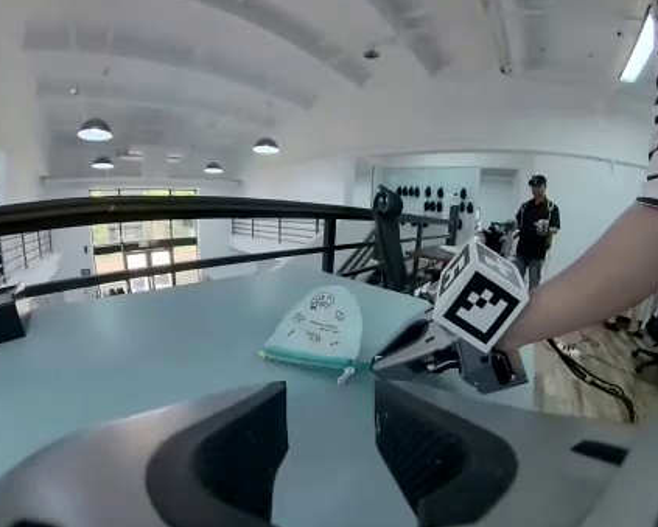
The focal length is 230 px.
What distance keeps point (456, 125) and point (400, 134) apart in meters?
1.055

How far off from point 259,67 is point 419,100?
3.008 metres

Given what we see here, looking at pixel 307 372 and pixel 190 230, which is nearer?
pixel 307 372

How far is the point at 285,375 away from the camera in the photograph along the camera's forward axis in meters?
0.307

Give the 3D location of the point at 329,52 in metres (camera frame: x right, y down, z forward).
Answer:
(-0.021, -3.573, 3.199)

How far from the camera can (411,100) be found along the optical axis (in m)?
3.738

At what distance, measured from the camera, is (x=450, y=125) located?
3384 mm

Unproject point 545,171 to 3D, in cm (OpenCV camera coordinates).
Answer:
(324.0, -140.5, 265.2)

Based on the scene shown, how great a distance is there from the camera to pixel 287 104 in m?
4.871

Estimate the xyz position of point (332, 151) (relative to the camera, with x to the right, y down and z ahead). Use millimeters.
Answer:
(63, -2574, 5111)

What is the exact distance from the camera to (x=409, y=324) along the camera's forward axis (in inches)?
11.81

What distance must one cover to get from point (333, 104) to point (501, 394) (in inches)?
234.30

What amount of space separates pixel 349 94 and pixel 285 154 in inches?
92.96

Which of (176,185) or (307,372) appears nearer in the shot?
(307,372)

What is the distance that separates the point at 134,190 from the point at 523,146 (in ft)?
27.361

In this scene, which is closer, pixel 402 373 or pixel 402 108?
pixel 402 373

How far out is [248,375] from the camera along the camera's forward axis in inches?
11.90

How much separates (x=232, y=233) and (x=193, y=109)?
158.14 inches

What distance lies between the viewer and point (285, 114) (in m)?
5.259

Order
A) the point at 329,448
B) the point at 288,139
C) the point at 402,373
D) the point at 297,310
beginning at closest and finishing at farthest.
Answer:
the point at 329,448 < the point at 402,373 < the point at 297,310 < the point at 288,139

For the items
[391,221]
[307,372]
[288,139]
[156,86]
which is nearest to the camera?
[307,372]

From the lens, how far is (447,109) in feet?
11.019

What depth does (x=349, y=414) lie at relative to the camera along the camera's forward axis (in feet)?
0.789
